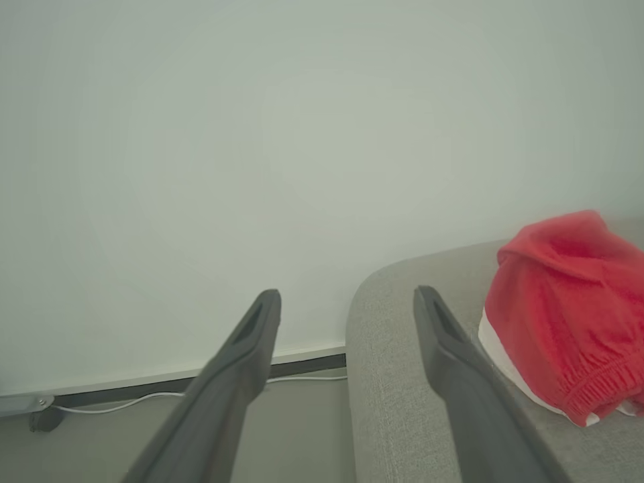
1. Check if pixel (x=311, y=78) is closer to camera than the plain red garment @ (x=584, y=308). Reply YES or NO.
NO.
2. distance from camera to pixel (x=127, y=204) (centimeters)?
62.6 centimeters.
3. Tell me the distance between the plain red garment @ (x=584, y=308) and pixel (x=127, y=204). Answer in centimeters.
68.1 centimeters.
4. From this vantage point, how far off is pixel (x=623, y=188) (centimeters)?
60.8 centimeters.
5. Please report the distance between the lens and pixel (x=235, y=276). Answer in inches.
27.3 inches.
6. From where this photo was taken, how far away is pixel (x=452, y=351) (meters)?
0.081 meters.
